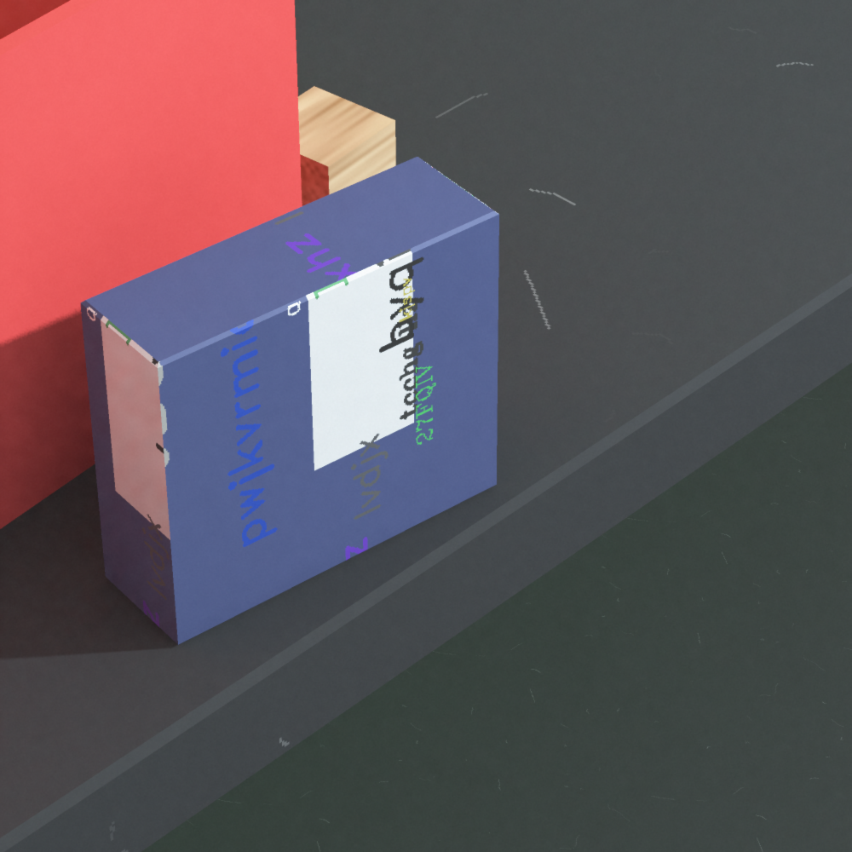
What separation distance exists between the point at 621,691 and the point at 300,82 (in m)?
0.913

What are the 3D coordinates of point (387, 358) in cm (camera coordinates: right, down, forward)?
(-0.8, -1.5, 68.5)

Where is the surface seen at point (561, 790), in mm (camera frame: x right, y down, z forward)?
(73, 196, 1680)

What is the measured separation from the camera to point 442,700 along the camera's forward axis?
5.695 feet

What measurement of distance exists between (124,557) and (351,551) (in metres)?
0.053

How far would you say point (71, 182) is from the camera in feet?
2.268

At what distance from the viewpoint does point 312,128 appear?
0.804m

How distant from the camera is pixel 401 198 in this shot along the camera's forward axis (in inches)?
27.09

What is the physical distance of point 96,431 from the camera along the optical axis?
26.73 inches

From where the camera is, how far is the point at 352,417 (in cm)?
68.7

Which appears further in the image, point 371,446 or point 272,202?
point 272,202

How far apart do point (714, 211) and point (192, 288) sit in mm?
204

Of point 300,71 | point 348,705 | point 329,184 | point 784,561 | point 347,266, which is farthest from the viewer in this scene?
point 784,561

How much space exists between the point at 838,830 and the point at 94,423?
1.042 meters

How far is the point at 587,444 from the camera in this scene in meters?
0.745

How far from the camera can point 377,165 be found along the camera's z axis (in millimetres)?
808

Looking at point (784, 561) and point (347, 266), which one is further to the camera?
point (784, 561)

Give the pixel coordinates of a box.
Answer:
(294, 394)
